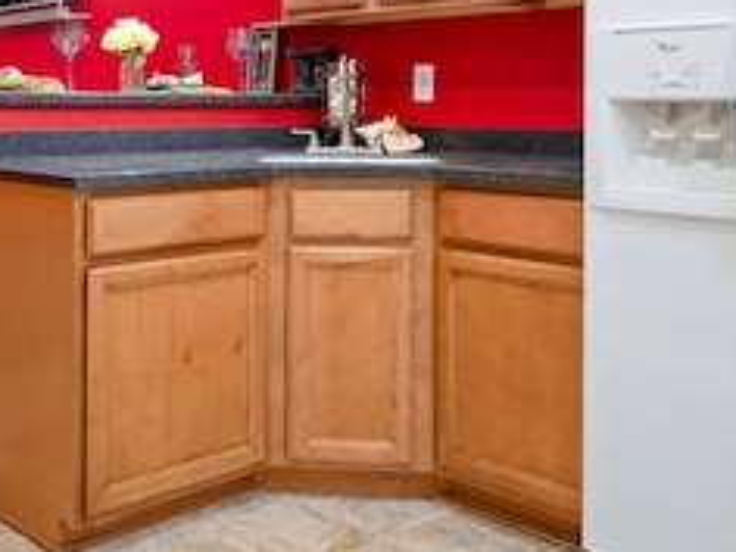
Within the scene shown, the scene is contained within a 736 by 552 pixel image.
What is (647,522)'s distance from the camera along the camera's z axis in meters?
2.31

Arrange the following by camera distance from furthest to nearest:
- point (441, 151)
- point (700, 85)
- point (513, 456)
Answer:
point (441, 151) → point (513, 456) → point (700, 85)

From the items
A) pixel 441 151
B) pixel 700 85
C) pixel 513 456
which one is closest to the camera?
pixel 700 85

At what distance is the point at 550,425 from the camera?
265 cm

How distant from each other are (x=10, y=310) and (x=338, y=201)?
922mm

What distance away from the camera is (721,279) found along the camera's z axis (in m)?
2.12

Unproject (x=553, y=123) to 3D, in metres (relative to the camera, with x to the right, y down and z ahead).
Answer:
(0.57, -0.48, 3.22)

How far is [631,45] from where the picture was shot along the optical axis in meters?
2.16

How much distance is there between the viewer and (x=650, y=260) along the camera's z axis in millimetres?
2218

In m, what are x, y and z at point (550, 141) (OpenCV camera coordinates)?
(0.55, -0.42, 3.21)

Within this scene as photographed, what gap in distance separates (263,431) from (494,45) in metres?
1.45

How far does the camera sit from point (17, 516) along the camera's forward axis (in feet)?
8.60

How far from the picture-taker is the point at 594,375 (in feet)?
7.71

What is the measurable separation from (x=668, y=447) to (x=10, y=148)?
1790 millimetres

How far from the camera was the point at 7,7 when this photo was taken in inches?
210

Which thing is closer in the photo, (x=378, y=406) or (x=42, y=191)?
(x=42, y=191)

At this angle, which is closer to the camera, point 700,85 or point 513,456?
point 700,85

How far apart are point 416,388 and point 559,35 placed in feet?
3.87

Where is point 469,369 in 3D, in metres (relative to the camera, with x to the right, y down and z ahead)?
(0.25, 0.23, 2.80)

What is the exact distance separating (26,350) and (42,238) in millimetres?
308

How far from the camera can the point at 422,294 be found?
284 centimetres

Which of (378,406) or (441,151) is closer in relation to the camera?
(378,406)

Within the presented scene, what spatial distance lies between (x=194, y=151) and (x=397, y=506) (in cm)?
119
